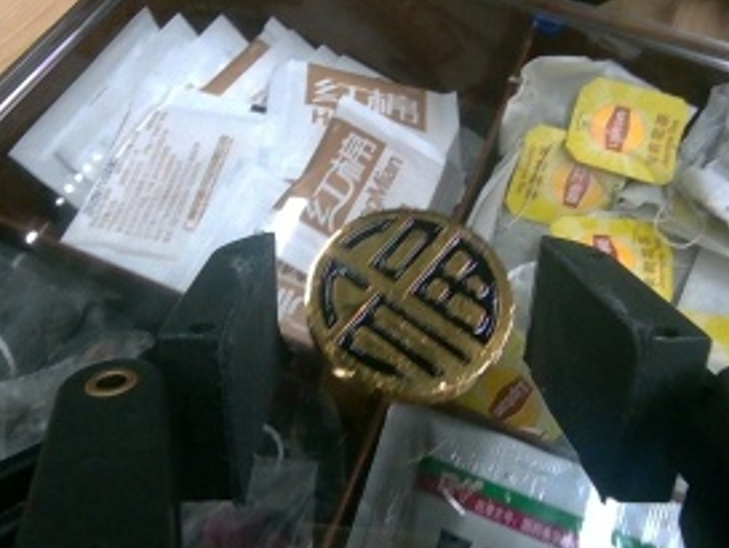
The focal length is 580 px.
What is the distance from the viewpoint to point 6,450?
114 mm

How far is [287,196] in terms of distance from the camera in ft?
0.53

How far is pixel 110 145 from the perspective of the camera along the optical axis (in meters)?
0.17

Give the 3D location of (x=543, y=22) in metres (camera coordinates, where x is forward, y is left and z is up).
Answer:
(0.174, -0.054, 0.076)

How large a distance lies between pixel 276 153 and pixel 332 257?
9.0 centimetres

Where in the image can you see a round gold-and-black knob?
[409,306]

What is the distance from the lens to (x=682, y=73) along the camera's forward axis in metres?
0.17

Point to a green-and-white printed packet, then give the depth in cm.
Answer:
[479, 503], 11.5 cm

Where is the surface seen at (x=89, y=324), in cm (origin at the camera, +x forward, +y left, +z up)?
(13.9, 6.7, -1.2)

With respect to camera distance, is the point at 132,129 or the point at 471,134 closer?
the point at 132,129

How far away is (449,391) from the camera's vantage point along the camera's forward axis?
0.09 m

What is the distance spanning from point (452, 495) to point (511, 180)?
96 mm

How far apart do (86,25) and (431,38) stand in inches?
4.31

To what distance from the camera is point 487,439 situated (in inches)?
4.71

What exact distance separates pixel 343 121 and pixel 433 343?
0.11m

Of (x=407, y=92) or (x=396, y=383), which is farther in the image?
(x=407, y=92)

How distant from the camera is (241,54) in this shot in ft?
0.66

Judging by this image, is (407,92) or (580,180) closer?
(580,180)

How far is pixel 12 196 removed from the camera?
15.4 cm
